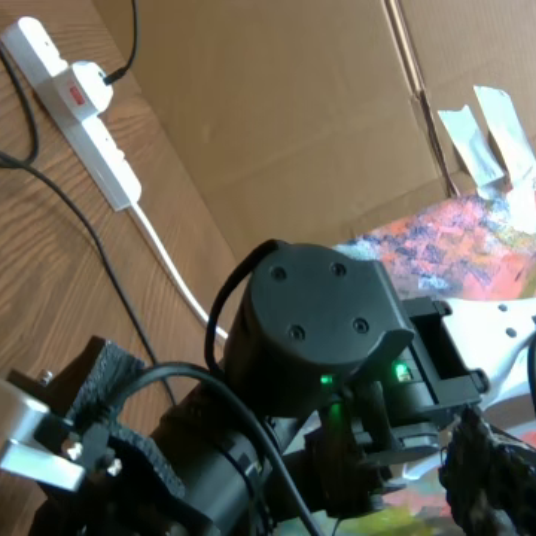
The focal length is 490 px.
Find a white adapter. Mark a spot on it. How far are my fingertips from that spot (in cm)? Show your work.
Where the fingertips would meet: at (221, 440), depth ≈ 9.5 cm
White adapter: at (70, 88), depth ≈ 45.1 cm
Forward = object depth - fingertip depth = 45.1 - 9.5 = 35.6 cm
Right of the fingertips ≈ -14.5 cm
Down from the fingertips ≈ -20.2 cm
Total distance = √(forward² + right² + down²) = √(35.6² + (-14.5)² + (-20.2)²) = 43.4 cm
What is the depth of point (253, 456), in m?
0.221
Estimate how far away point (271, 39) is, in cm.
81.0
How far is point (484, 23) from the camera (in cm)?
80.7
